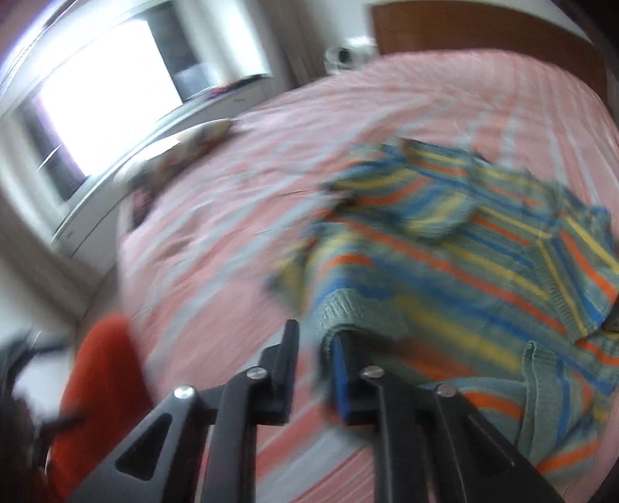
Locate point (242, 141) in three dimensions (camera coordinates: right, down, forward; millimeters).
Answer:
(-163, -287, 476)

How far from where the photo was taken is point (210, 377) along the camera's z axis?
15.4 centimetres

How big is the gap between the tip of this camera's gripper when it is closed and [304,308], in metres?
0.04

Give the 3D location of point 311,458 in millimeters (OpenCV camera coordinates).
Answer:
(-1, 111, 104)

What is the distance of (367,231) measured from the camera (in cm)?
19.6

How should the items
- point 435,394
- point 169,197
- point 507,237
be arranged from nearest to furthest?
point 435,394, point 507,237, point 169,197

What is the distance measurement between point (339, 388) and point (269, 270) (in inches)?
5.73

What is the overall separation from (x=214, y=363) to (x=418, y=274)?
0.17 metres

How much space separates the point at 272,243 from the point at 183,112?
2.27 metres

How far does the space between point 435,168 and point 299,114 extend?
0.41 metres

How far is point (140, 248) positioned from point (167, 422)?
0.36 m

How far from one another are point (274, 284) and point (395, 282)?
94 millimetres

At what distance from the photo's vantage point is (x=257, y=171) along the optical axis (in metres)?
0.34

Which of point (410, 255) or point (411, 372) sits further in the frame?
point (410, 255)

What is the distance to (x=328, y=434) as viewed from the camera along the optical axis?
11.2cm

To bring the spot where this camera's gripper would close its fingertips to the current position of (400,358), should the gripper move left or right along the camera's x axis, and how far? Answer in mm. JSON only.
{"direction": "right", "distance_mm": 51}

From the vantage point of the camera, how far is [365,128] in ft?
1.16

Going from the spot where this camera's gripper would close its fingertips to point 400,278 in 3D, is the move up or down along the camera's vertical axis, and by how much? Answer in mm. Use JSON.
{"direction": "up", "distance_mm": 28}

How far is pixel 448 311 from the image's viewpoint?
0.14 m

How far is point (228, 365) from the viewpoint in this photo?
6.19 inches

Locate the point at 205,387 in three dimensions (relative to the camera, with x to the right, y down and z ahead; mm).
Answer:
(-82, 93, 150)

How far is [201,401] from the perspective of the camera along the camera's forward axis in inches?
2.46

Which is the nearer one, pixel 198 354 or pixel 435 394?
pixel 435 394

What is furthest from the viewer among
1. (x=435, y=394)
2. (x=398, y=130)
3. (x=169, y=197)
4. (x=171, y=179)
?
(x=171, y=179)

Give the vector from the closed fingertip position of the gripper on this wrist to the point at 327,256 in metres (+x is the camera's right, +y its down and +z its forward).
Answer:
(0.010, -0.044, 0.051)

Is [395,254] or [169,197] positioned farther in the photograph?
[169,197]

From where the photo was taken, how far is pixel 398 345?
0.13 metres
